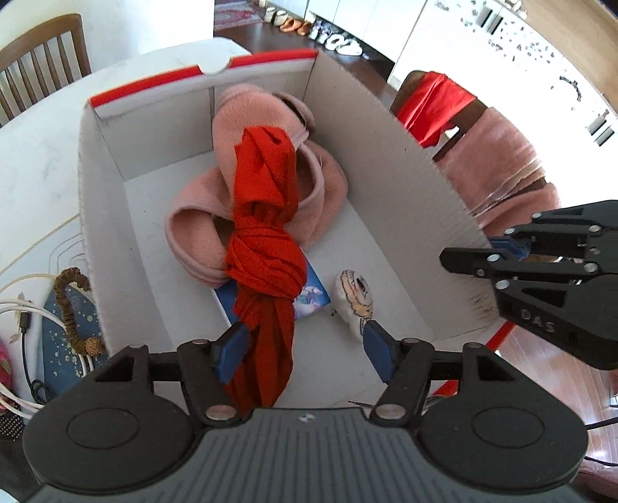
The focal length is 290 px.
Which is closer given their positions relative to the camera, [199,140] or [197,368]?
[197,368]

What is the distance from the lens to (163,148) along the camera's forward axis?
23.4 cm

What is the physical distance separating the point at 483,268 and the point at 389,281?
0.113 metres

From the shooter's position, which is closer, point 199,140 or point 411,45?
point 199,140

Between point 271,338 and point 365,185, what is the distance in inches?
6.41

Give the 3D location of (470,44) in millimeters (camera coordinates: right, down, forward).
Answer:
(916, -1192, 1081)

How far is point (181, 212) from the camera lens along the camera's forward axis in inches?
6.90

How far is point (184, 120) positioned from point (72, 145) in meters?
0.182

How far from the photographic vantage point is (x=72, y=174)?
0.237 m

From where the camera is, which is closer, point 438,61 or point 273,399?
point 273,399

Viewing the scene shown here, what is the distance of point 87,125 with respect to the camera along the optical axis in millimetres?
142

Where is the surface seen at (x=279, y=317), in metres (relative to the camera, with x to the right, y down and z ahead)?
(-0.016, 0.035, 0.179)

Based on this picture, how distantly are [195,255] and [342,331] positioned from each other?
0.131m

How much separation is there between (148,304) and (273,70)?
8.60 inches

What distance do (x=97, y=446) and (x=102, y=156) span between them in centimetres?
21.1

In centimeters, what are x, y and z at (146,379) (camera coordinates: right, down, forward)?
(-4.6, 3.4, 7.0)

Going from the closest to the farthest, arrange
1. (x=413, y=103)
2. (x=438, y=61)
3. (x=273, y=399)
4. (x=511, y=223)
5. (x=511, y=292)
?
(x=511, y=292)
(x=273, y=399)
(x=511, y=223)
(x=413, y=103)
(x=438, y=61)

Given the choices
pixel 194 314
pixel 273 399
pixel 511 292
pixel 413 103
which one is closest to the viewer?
pixel 511 292

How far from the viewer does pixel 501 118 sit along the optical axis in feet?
1.294

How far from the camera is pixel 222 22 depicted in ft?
5.710

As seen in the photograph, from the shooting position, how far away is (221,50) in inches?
14.38

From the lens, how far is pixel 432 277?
224mm

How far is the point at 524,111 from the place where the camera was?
1079mm
